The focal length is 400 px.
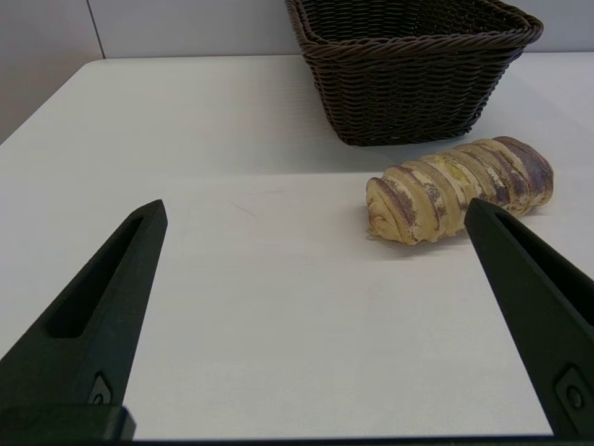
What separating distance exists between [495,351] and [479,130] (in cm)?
27.1

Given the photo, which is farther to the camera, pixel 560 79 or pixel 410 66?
pixel 560 79

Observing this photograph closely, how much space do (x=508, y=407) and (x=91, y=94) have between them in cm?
53.1

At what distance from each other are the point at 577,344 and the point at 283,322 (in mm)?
178

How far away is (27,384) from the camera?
0.062 meters

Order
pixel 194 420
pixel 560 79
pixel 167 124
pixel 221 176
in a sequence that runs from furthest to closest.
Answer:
pixel 560 79, pixel 167 124, pixel 221 176, pixel 194 420

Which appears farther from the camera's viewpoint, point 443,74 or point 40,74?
point 40,74

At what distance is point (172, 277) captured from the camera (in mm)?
265

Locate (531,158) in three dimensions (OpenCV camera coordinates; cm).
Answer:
(17.7, -4.8, 30.1)

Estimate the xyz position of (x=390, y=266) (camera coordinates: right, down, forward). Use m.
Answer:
(0.064, 0.029, 0.272)

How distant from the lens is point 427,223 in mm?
268

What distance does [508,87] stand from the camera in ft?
1.658

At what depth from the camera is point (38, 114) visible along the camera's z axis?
453 millimetres

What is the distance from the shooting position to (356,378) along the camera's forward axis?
210 mm

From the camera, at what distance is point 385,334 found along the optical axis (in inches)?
9.09

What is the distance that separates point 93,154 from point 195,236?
0.170 m

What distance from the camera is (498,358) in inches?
8.63

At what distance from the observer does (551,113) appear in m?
0.450

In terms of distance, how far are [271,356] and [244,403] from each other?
30 millimetres

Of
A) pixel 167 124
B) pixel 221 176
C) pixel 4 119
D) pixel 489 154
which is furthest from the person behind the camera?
pixel 4 119

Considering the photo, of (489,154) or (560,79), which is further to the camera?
(560,79)

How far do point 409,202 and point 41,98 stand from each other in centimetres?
61.4

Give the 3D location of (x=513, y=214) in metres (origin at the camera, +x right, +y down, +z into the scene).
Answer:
(0.159, -0.007, 0.295)
